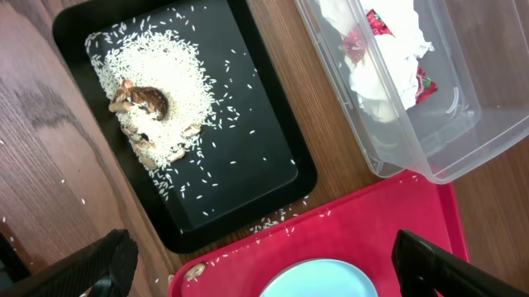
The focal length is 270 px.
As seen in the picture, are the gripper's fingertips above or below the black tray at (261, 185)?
below
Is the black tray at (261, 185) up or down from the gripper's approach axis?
down
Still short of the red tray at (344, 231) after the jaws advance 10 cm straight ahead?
yes
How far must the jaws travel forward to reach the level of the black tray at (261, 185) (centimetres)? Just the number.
21.4
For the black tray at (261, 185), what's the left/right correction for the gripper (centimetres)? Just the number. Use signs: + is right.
-0.4
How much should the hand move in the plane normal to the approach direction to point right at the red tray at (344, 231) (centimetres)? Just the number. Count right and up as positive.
11.0, -19.2
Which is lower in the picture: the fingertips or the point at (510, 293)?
the point at (510, 293)
